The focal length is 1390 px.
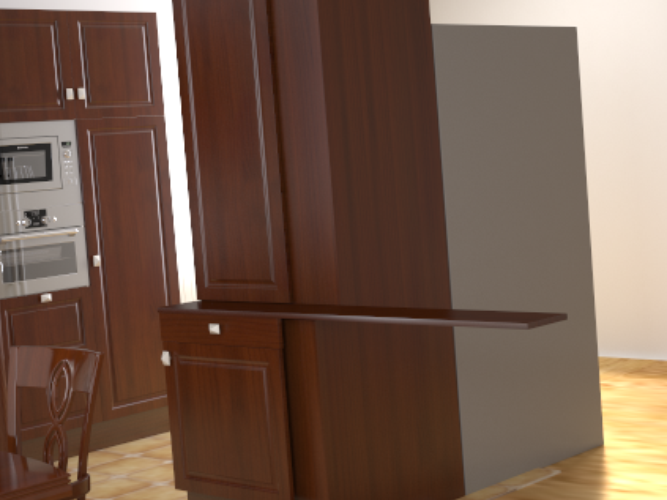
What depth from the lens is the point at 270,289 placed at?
16.2ft

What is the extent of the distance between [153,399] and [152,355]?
212 mm

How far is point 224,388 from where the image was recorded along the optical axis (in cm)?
491

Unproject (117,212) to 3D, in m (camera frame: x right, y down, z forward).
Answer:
(-1.00, -0.18, 6.67)

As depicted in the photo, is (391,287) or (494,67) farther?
(494,67)

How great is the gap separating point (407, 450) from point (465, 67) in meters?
1.43

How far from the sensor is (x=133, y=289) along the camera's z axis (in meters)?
6.73

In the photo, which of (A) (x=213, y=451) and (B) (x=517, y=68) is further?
(B) (x=517, y=68)

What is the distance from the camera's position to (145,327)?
22.3ft

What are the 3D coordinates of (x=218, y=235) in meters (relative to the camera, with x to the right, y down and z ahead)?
(-0.41, -0.05, 5.11)

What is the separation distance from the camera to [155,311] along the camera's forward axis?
6.82m

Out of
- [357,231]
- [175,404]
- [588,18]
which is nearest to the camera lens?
[357,231]

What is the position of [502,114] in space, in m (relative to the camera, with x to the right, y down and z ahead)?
(0.65, -0.52, 5.34)

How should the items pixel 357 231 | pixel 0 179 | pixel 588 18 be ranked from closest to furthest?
pixel 357 231 → pixel 0 179 → pixel 588 18

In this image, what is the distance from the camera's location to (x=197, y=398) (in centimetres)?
502

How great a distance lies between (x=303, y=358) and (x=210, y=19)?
1.26m

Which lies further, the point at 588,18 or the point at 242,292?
the point at 588,18

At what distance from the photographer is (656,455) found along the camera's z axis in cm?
556

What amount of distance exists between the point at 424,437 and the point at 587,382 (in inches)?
40.4

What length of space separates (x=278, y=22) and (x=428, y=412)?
1.48 metres

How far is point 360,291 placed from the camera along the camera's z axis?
4798 mm

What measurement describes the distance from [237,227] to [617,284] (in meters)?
3.51

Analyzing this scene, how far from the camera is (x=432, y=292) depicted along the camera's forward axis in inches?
199
